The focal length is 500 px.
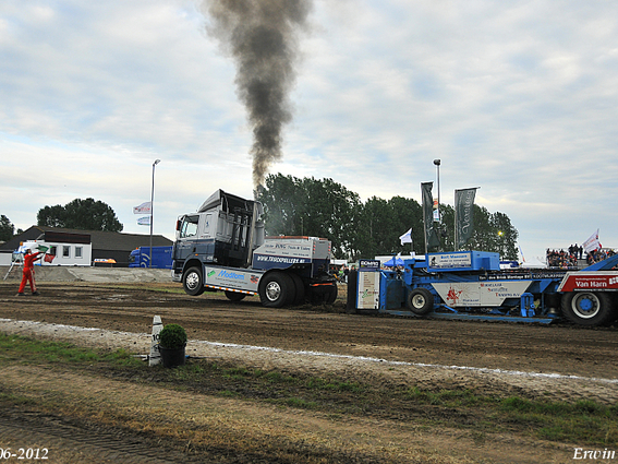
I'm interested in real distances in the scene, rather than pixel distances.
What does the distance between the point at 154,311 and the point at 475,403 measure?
35.6 feet

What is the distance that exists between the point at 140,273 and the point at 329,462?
3911 cm

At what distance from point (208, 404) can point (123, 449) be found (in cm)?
133

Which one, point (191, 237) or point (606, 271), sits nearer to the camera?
point (606, 271)

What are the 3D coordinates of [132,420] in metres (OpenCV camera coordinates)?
(-1.68, 1.80, 4.77)

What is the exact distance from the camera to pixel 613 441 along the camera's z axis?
423 centimetres

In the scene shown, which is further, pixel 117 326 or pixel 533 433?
pixel 117 326

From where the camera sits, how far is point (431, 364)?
7.28m

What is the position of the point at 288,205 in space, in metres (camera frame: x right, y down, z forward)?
(-2.09, -2.65, 50.52)

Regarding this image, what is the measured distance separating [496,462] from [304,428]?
66.2 inches

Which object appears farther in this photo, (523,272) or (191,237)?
(191,237)

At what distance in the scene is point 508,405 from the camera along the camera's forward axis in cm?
529

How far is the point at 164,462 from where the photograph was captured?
3.84 m

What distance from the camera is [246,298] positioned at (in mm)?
23950

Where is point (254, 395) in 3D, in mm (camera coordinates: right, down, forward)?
(-630, 1893, 5766)

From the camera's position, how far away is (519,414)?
16.6 ft

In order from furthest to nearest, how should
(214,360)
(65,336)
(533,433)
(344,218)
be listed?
1. (344,218)
2. (65,336)
3. (214,360)
4. (533,433)

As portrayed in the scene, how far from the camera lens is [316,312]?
632 inches

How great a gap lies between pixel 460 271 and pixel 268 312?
19.4 ft

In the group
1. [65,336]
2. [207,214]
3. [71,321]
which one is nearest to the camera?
[65,336]

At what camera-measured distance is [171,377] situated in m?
6.60

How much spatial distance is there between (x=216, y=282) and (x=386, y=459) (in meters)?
14.7

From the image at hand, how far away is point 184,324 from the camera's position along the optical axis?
448 inches
